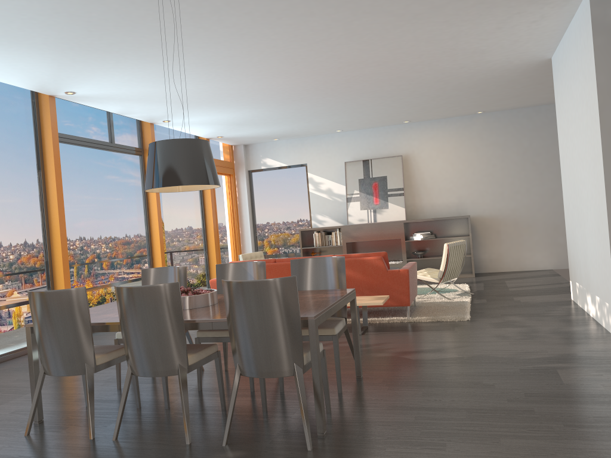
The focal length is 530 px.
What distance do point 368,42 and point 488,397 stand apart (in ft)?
12.5

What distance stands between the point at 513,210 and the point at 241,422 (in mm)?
8336

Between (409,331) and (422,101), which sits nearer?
(409,331)

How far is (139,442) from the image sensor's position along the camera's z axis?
326 cm

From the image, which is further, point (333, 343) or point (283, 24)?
point (283, 24)

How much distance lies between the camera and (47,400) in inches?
170

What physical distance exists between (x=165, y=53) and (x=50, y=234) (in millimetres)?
2883

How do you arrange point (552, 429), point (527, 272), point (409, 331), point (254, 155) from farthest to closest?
point (254, 155), point (527, 272), point (409, 331), point (552, 429)

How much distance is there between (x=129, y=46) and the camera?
5207 millimetres

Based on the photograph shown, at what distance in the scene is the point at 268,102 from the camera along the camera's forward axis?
26.3 feet

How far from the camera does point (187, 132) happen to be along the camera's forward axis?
984 centimetres

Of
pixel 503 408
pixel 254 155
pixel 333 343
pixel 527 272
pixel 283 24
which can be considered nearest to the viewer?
pixel 503 408

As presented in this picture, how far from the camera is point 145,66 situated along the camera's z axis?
231 inches

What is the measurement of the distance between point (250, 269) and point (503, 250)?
7177 millimetres

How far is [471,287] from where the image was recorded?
28.3 ft

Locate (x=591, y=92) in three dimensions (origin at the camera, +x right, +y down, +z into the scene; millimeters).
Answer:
(2669, -1234, 4936)

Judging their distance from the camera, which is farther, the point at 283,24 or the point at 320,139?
the point at 320,139

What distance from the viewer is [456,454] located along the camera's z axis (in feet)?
9.02

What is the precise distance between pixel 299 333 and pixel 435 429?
0.97 metres

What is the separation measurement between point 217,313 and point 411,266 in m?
3.51

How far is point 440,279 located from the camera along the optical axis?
7422 mm

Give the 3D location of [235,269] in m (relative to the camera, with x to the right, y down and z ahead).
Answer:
(-0.63, 0.40, 4.73)

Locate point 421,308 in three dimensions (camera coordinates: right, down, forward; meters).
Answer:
(1.51, 1.10, 6.91)
